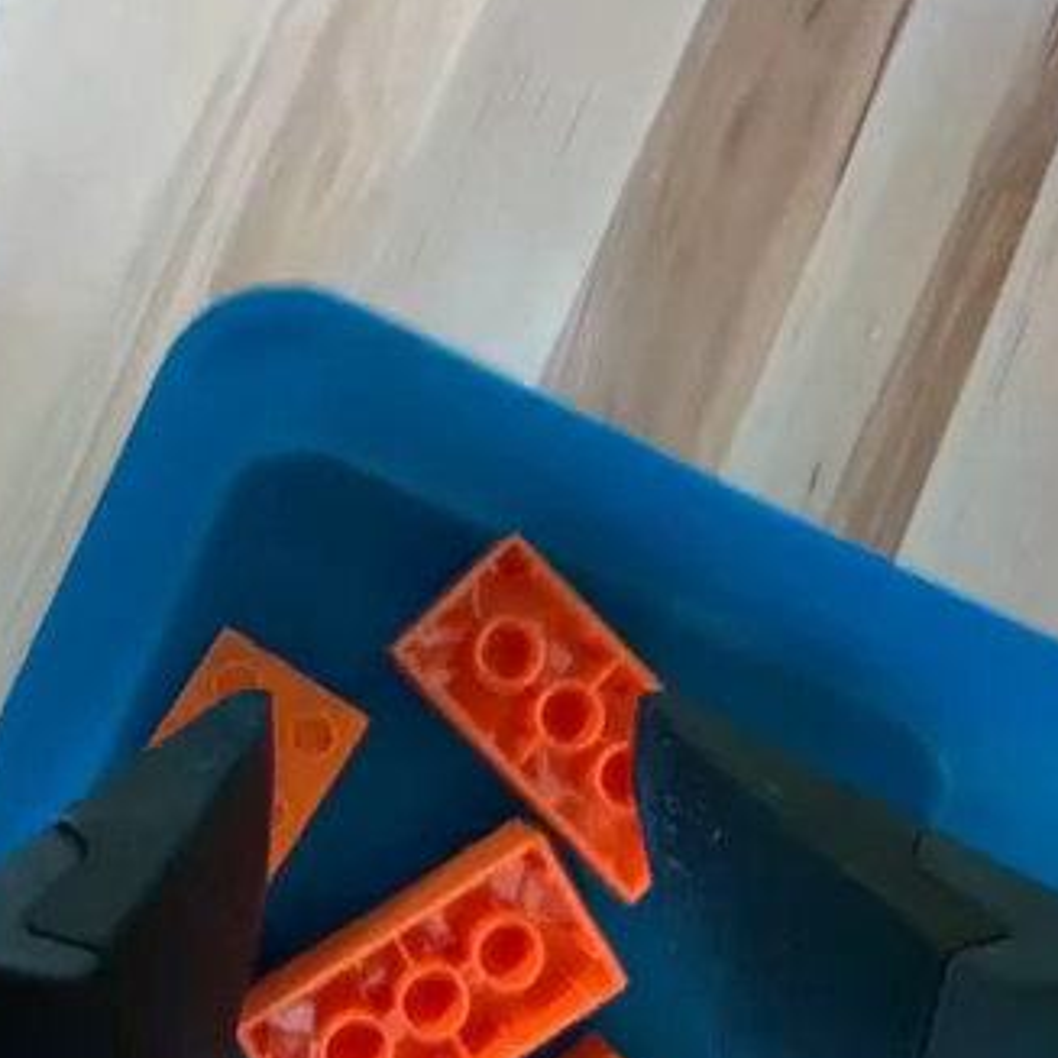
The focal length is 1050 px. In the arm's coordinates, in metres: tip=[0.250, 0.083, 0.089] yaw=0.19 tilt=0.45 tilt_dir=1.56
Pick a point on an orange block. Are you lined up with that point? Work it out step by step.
Orange block: pixel (516, 661)
Spot straight below the gripper: (381, 705)
Gap right in the picture ~ 0.025 m
Gap up in the picture ~ 0.008 m
Picture right, in the arm's axes = (cos(yaw), sin(yaw)) = (cos(0.19), sin(0.19)) = (0.982, 0.189)
Picture up, in the arm's axes = (-sin(yaw), cos(yaw)) = (-0.189, 0.982)
Move = gap right * picture right + gap up * picture up = 0.025 * (0.982, 0.189) + 0.008 * (-0.189, 0.982) = (0.023, 0.013) m
Target = tip + move = (0.250, 0.083) + (0.023, 0.013) = (0.273, 0.096) m
Distance to move = sqrt(0.023**2 + 0.013**2) = 0.026 m
Lined up (within 0.02 m)? 0.026 >= 0.02, so no
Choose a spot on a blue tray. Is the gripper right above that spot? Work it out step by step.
Blue tray: pixel (338, 457)
Spot straight below the gripper: (381, 705)
Gap right in the picture ~ -0.008 m
Gap up in the picture ~ 0.049 m
Picture right, in the arm's axes = (cos(yaw), sin(yaw)) = (cos(0.19), sin(0.19)) = (0.982, 0.189)
Picture up, in the arm's axes = (-sin(yaw), cos(yaw)) = (-0.189, 0.982)
Move = gap right * picture right + gap up * picture up = -0.008 * (0.982, 0.189) + 0.049 * (-0.189, 0.982) = (-0.017, 0.047) m
Target = tip + move = (0.250, 0.083) + (-0.017, 0.047) = (0.233, 0.130) m
Distance to move = sqrt((-0.017)**2 + 0.047**2) = 0.050 m
Lined up (within 0.02 m)? 0.050 >= 0.02, so no
